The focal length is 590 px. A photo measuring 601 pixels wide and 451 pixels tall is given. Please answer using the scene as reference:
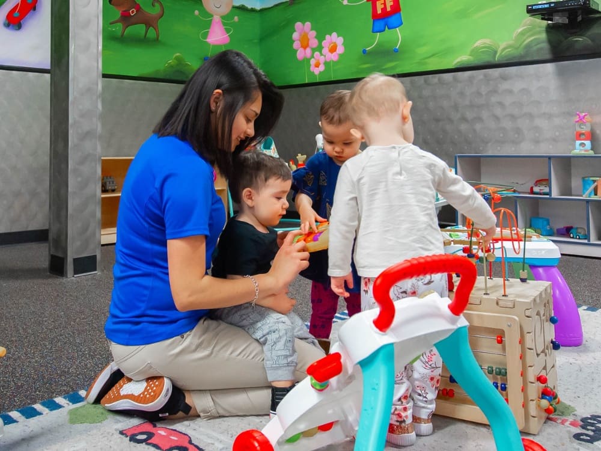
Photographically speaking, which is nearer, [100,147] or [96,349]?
[96,349]

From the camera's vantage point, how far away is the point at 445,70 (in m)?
5.64

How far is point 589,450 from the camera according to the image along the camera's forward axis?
1452 mm

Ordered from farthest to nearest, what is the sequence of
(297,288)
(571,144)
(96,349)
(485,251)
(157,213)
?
(571,144)
(297,288)
(96,349)
(485,251)
(157,213)

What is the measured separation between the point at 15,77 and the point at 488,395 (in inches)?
214

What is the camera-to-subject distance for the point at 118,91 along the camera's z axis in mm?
6105

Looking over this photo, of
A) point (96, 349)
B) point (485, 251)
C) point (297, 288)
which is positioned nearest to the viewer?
point (485, 251)

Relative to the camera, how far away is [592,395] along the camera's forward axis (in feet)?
5.95

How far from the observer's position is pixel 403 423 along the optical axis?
4.94 feet

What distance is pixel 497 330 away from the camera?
1594 mm

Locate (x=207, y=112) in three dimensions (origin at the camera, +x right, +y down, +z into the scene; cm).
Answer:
(-25, -30, 157)

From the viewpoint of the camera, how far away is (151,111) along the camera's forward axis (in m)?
6.38

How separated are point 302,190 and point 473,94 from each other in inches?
154

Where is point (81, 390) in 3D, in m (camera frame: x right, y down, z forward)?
(-0.71, 0.53, 1.93)

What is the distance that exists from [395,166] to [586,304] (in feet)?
6.43

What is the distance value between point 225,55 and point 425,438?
3.76 ft

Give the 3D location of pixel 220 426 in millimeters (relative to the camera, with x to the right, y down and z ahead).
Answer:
(-219, 548, 1620)

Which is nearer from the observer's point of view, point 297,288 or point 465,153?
point 297,288

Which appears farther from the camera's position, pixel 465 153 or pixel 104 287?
pixel 465 153

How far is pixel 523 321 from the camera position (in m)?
1.55

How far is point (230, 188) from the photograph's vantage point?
5.88ft

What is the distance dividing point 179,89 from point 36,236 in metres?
2.16

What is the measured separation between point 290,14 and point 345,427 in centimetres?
637
